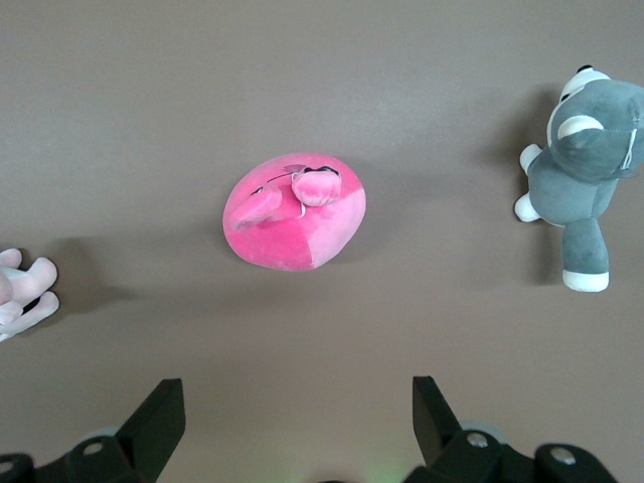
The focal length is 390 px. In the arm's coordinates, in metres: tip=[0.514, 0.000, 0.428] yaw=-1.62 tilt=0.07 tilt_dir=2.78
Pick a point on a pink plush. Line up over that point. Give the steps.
Pink plush: pixel (294, 211)
Where the gripper would land: (318, 247)
Offset right in the picture ≈ -0.025 m
Offset up in the picture ≈ 0.045 m
Picture right, in the arm's axes = (cos(yaw), sin(yaw)) = (cos(-1.62), sin(-1.62)) = (-0.049, -0.999)
Picture up, in the arm's axes = (-sin(yaw), cos(yaw)) = (0.999, -0.049)
Move = offset right × picture right + offset up × picture up = -0.025 × (-0.049, -0.999) + 0.045 × (0.999, -0.049) = (0.046, 0.023) m
New position = tip + move = (0.514, 0.000) + (0.046, 0.023) = (0.560, 0.023) m
Distance to move = √(0.046² + 0.023²) = 0.051 m
Lined up already (within 0.02 m)? 0.051 ≥ 0.02, so no
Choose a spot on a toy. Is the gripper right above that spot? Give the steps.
Toy: pixel (596, 140)
Where the gripper would land: (318, 247)
Offset right in the picture ≈ 0.301 m
Offset up in the picture ≈ 0.118 m
Picture right, in the arm's axes = (cos(yaw), sin(yaw)) = (cos(-1.62), sin(-1.62)) = (-0.049, -0.999)
Picture up, in the arm's axes = (-sin(yaw), cos(yaw)) = (0.999, -0.049)
Move = offset right × picture right + offset up × picture up = 0.301 × (-0.049, -0.999) + 0.118 × (0.999, -0.049) = (0.103, -0.306) m
New position = tip + move = (0.514, 0.000) + (0.103, -0.306) = (0.617, -0.306) m
Distance to move = √(0.103² + (-0.306)²) = 0.323 m
Lined up (within 0.02 m)? 0.323 ≥ 0.02, so no
